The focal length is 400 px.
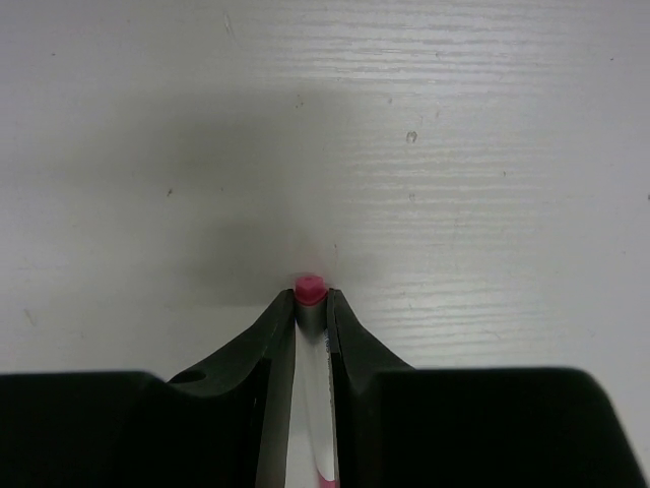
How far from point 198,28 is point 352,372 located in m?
0.115

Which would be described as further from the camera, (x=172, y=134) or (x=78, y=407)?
(x=172, y=134)

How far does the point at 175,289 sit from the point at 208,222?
31mm

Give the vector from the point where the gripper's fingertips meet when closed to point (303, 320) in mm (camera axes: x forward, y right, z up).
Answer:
(2, -4, -8)

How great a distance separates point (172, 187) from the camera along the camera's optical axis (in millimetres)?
141

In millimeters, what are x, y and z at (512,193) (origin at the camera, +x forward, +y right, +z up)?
(146, 68, 19)

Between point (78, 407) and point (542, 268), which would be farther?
point (542, 268)

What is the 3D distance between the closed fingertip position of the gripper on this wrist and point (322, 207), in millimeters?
34

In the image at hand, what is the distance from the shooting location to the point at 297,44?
0.419ft

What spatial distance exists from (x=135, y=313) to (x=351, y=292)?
3.36 inches

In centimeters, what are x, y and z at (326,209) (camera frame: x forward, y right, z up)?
(14.6, 0.0, 1.3)

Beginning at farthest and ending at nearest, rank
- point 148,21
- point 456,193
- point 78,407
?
point 456,193 > point 148,21 > point 78,407

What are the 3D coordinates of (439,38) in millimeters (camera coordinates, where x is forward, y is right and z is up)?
(128, 36, 67)

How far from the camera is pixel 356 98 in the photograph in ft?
0.438

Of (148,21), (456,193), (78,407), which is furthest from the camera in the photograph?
(456,193)

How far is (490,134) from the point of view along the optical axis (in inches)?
5.46

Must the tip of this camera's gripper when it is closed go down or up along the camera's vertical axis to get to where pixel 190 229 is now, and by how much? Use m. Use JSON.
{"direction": "up", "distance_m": 0.026}

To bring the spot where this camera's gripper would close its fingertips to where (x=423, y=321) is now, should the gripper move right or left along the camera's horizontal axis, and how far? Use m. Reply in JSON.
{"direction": "right", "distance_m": 0.044}

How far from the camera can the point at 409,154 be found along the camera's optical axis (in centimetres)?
14.0

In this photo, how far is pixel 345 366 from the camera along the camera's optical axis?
0.258ft

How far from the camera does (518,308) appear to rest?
0.161 metres

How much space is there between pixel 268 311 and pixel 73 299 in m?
0.089

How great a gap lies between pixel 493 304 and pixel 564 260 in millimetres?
32

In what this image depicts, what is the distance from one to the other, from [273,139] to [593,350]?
158 millimetres

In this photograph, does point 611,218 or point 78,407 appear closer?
point 78,407

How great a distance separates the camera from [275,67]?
0.130 metres

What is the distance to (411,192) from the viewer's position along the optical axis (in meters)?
0.144
